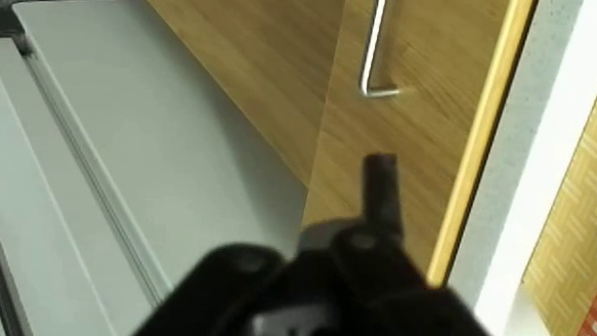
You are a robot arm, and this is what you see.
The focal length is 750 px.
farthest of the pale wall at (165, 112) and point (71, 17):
Point (71, 17)
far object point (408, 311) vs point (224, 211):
Point (224, 211)
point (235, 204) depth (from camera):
74 cm
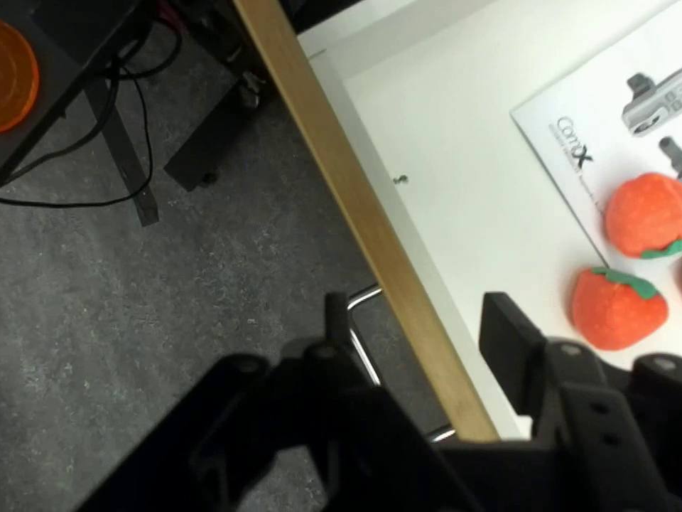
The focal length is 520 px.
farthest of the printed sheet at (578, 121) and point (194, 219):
Point (194, 219)
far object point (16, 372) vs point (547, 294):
Point (16, 372)
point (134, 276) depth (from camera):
108 cm
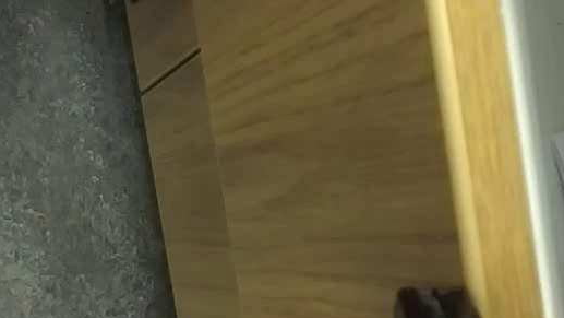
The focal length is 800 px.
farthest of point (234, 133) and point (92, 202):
Point (92, 202)
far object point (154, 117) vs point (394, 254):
Point (154, 117)
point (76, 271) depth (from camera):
93 cm
